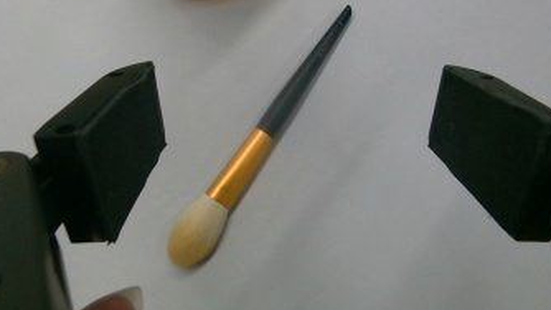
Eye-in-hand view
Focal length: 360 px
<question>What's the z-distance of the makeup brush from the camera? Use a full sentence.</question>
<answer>The picture puts the makeup brush at a depth of 18.5 cm.</answer>
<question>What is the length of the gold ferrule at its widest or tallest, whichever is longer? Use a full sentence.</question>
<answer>The span of the gold ferrule along its longest direction is 4.4 cm.</answer>
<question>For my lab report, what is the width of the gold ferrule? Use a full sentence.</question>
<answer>The width across the gold ferrule works out to 1.5 cm.</answer>
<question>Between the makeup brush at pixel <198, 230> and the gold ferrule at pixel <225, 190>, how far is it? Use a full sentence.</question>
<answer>A straight line from the gold ferrule at pixel <225, 190> to the makeup brush at pixel <198, 230> would be 2.4 cm long.</answer>
